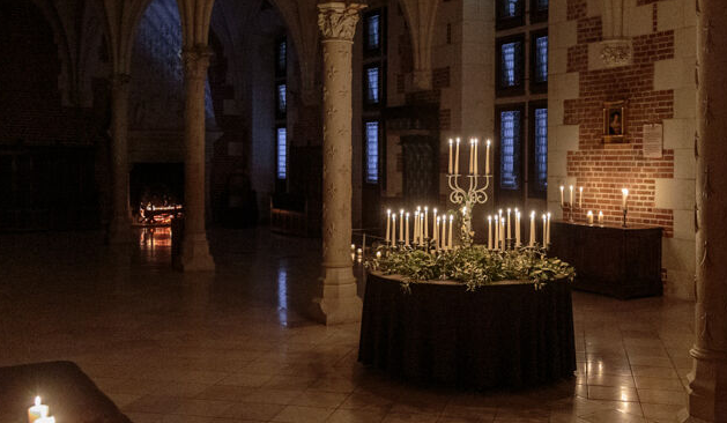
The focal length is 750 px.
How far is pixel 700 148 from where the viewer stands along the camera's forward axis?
3.80 m

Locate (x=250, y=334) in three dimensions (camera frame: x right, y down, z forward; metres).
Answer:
(-1.01, 1.11, 6.82)

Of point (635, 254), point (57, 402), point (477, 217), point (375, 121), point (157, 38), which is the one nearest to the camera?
point (57, 402)

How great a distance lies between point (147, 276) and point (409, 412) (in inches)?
259

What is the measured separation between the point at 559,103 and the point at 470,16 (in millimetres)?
2357

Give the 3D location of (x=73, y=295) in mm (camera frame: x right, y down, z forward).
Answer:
(-3399, 979, 8979)

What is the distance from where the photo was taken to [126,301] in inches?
337

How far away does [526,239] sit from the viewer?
31.5 ft

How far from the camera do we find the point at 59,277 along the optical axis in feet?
34.1

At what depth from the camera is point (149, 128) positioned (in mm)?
18753

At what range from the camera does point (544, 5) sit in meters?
10.8

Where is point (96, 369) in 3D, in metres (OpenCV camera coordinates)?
(-2.00, 1.18, 5.76)

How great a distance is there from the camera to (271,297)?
8667 mm

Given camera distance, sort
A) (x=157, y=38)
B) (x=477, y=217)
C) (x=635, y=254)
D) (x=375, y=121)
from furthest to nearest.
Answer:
(x=157, y=38), (x=375, y=121), (x=477, y=217), (x=635, y=254)

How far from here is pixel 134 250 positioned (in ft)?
44.5

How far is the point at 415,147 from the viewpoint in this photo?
42.4ft

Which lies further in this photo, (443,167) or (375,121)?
(375,121)

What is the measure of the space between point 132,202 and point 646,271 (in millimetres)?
13623

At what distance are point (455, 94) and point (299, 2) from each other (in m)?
4.82

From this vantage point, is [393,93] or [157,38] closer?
[393,93]

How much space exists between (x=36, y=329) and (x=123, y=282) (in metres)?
2.78

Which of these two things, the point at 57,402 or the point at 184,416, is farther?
the point at 184,416

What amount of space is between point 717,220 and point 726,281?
1.04 ft
